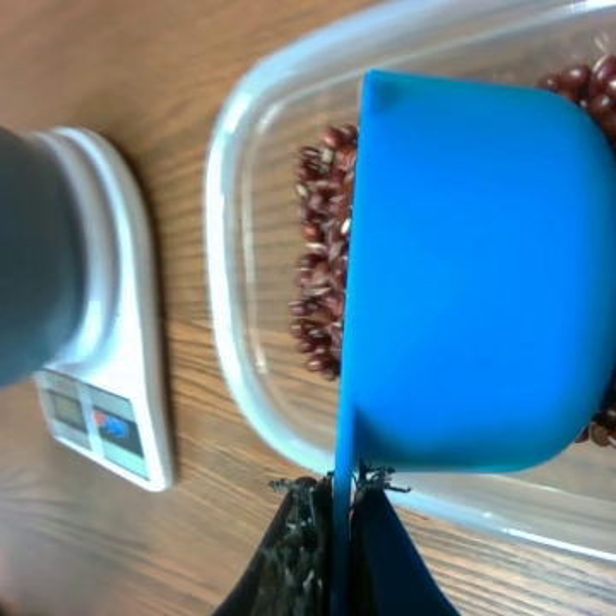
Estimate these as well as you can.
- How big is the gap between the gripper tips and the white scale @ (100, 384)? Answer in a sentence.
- Right now, the white scale is 29.9cm from the gripper tips.
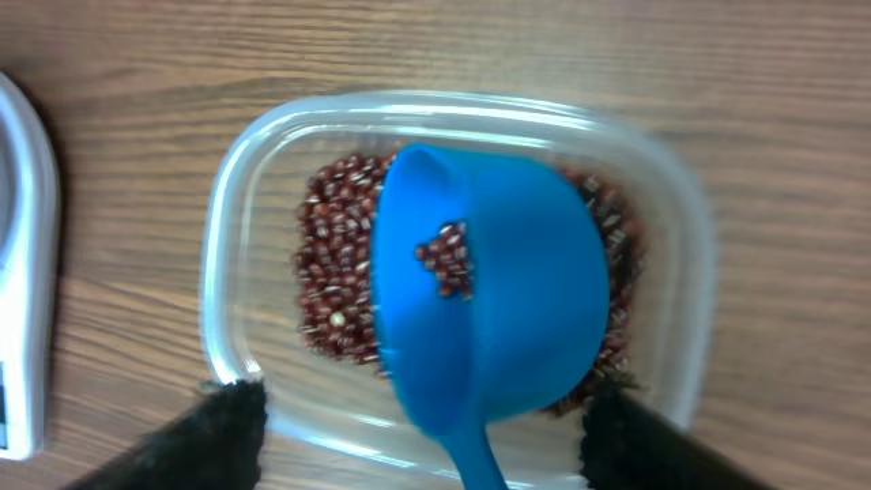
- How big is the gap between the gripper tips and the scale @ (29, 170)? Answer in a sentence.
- Right now, the scale is 25.7cm from the gripper tips.
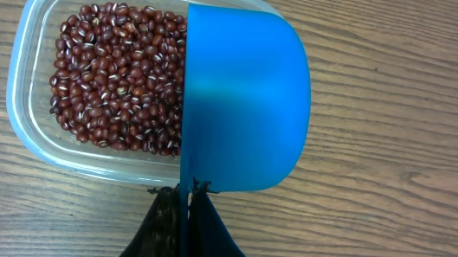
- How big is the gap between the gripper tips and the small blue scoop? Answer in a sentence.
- Right now, the small blue scoop is 4.7cm from the gripper tips.
